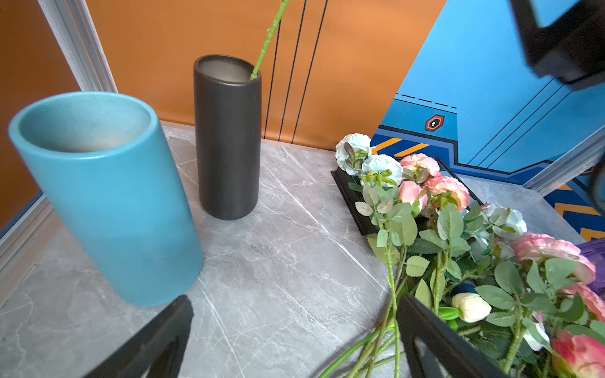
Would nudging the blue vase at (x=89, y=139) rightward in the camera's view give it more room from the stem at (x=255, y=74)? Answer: no
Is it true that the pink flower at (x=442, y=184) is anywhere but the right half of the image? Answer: no
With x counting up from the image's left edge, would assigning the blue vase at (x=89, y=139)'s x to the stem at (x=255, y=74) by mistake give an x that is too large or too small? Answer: too small
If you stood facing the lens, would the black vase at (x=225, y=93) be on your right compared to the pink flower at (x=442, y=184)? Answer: yes
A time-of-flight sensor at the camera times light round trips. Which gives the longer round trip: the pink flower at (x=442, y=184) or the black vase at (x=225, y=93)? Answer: the pink flower
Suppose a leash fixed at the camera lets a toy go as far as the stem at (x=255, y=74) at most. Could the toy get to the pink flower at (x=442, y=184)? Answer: no
